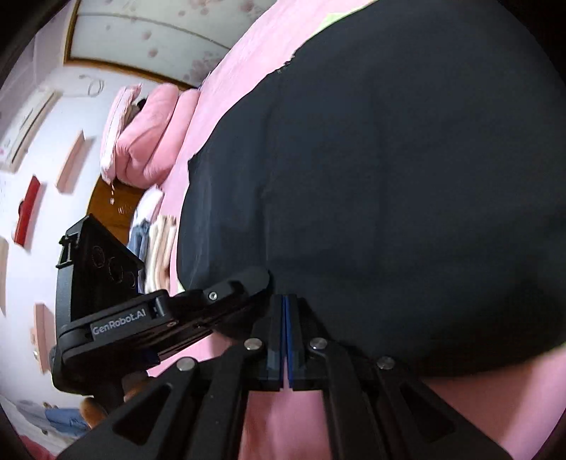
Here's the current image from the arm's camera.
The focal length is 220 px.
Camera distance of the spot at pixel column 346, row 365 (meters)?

Close to 0.07 meters.

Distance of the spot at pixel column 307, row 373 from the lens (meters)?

0.07 meters from the camera.

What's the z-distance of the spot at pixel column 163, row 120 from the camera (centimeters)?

Its depth is about 96 centimeters.

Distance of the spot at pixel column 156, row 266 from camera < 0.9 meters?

Yes.

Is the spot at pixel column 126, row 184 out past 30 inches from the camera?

Yes.

